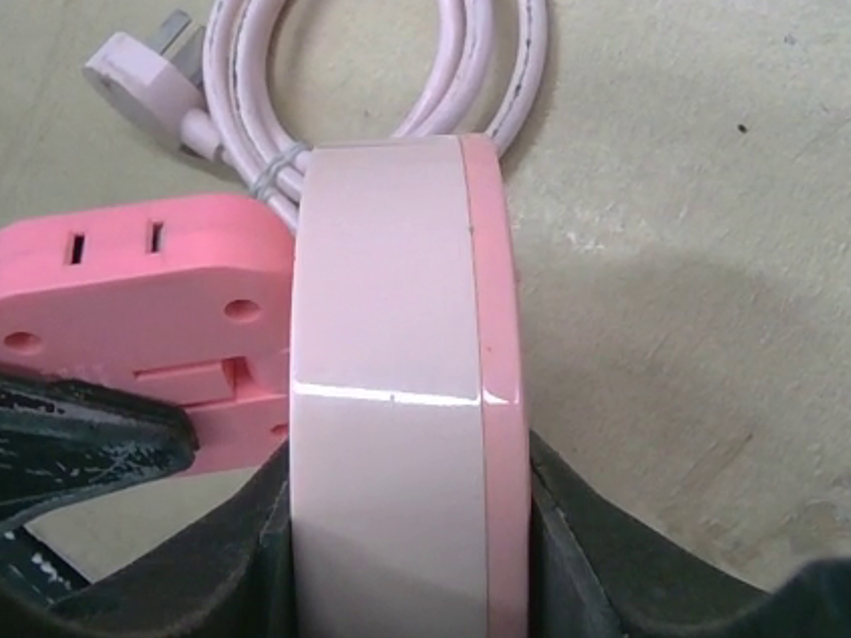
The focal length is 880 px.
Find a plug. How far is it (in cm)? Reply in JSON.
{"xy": [141, 73], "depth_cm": 25.6}
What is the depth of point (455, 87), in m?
0.236
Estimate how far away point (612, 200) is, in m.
0.215
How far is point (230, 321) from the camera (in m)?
0.144
